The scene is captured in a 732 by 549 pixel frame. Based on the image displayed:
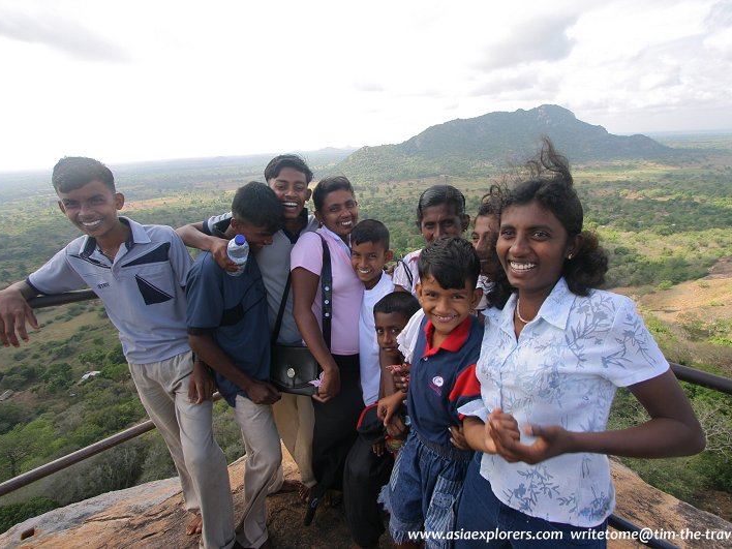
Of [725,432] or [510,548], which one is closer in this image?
[510,548]

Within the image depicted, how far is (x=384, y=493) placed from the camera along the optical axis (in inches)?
80.1

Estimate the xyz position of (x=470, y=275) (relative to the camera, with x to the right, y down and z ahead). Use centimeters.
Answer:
(42, 0, 172)

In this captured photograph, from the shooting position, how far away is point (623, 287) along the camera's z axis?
1359 inches

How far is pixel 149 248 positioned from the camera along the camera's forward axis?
7.52ft

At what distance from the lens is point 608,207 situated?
6330 centimetres

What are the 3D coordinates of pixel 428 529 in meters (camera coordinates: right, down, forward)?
(0.25, 1.01, 1.72)

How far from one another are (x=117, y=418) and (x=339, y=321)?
1957 cm

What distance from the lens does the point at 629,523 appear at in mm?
1694

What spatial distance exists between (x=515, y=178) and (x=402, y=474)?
1312 mm

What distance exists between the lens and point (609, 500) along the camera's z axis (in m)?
1.35

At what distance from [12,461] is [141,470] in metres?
8.46

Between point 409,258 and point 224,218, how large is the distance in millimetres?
1052

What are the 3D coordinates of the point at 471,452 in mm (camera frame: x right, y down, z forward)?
(419, 702, 1702)

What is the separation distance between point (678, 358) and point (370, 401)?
2061cm

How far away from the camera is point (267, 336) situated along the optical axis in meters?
2.28

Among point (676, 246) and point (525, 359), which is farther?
point (676, 246)

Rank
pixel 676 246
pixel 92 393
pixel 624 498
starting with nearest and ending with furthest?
pixel 624 498 < pixel 92 393 < pixel 676 246

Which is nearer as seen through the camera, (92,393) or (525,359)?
(525,359)

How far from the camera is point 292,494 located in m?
2.66

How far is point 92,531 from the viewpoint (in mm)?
2647

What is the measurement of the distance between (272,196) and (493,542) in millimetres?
1761

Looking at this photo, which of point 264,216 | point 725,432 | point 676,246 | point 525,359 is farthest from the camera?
point 676,246
